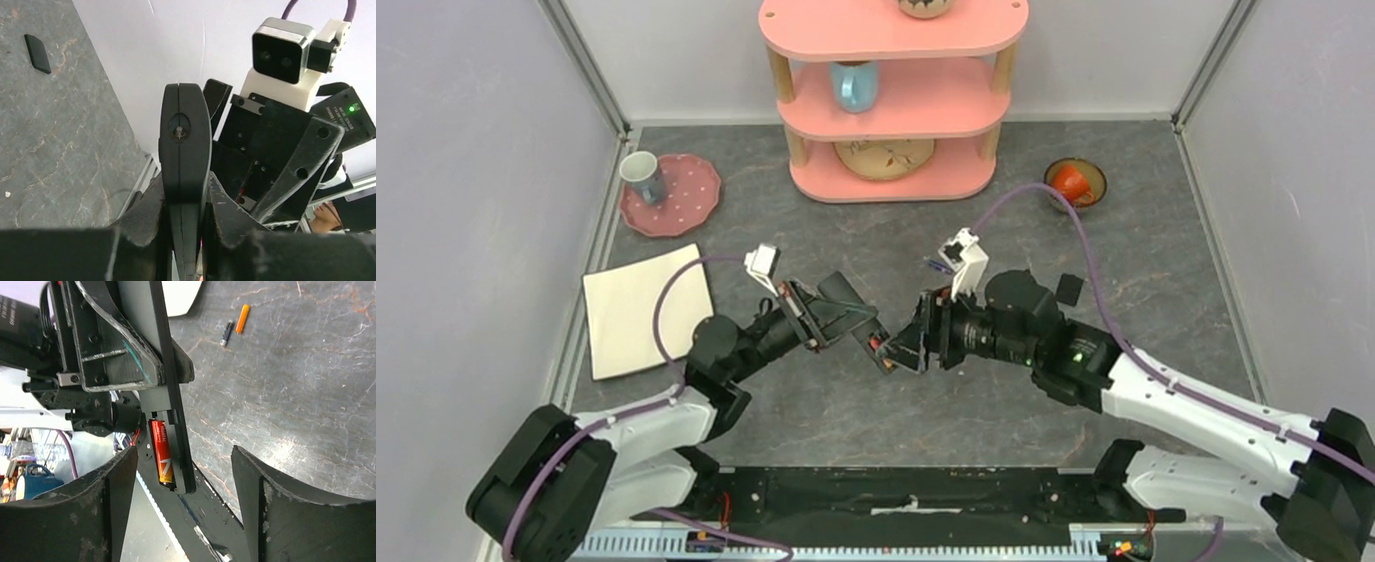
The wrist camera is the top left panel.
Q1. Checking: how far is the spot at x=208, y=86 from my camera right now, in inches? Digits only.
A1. 9.5

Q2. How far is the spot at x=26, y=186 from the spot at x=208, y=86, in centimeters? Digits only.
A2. 25.0

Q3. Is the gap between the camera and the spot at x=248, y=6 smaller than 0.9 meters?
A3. Yes.

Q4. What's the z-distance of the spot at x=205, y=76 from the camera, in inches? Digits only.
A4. 30.1

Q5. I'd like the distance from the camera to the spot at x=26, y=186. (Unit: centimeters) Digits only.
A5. 34.0

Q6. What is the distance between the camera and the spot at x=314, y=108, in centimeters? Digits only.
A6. 28.0

